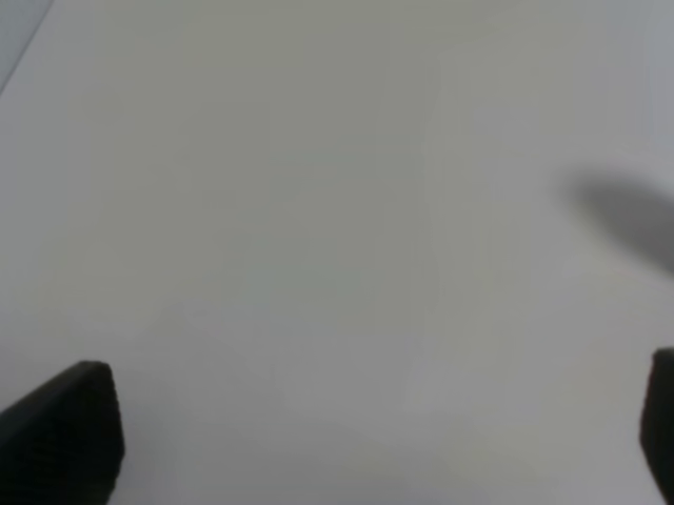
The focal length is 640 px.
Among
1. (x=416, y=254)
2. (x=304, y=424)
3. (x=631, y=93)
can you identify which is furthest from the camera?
(x=631, y=93)

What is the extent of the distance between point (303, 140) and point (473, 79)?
14.5 centimetres

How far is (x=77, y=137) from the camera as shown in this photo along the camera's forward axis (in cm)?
42.3

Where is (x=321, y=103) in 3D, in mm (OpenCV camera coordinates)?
(-10, -103, 456)

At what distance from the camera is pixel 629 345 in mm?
337

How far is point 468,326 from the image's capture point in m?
0.340

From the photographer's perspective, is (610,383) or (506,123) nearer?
(610,383)

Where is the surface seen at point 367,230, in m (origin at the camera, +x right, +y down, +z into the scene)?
(0.019, -0.011, 0.381)

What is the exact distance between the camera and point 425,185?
0.407 meters

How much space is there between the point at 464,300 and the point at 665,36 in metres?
0.337

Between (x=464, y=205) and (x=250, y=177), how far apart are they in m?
0.136

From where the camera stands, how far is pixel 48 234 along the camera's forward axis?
14.53 inches

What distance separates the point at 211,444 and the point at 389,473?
0.267ft

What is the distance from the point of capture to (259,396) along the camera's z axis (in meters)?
0.309

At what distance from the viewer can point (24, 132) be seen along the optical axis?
1.391 ft

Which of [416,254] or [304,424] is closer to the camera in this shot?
[304,424]

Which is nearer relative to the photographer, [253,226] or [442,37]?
[253,226]

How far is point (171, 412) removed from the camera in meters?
0.302

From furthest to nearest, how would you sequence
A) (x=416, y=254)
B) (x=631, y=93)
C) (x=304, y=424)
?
(x=631, y=93) → (x=416, y=254) → (x=304, y=424)

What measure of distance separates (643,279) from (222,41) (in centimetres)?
34.4

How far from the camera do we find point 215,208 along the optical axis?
387 millimetres

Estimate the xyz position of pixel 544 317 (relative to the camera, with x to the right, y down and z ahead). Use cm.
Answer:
(11.2, 3.7, 34.6)

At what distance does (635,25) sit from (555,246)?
0.897ft
